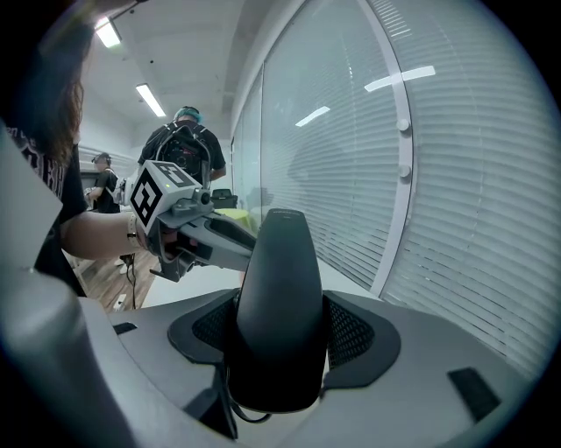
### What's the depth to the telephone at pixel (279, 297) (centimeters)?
Roughly 8.9 cm.

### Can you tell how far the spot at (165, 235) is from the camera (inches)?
Roughly 4.7 in.

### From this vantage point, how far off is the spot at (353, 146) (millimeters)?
Roughly 348 mm.

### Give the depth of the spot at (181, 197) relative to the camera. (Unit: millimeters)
Roughly 136 mm.

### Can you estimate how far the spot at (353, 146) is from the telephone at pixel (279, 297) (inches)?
Roughly 17.7 in.

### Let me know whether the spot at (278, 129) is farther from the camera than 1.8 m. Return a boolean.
False

